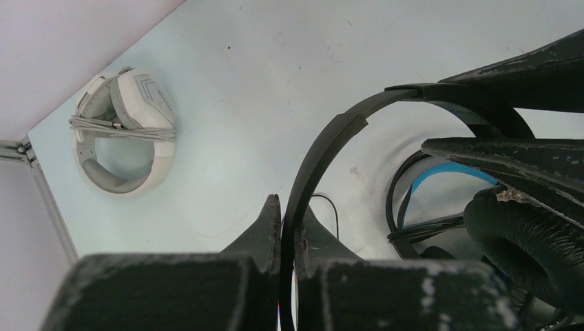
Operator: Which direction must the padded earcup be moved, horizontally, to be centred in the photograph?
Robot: Left.
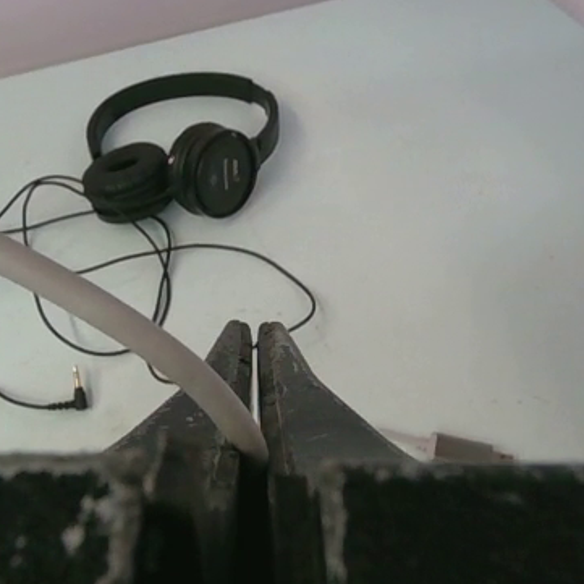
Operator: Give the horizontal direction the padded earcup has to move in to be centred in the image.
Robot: Right.
